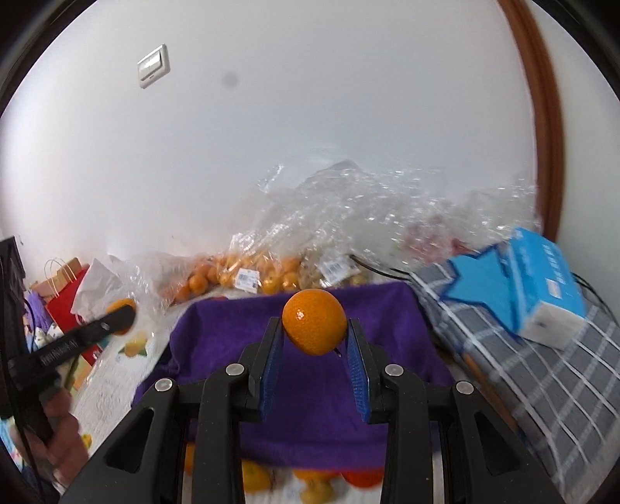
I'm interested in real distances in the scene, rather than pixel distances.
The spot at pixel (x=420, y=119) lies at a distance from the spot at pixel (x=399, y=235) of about 9 in.
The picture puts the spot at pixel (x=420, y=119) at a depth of 13 in.
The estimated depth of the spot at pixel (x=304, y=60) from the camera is 12 in.
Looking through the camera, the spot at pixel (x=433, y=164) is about 15 in away.
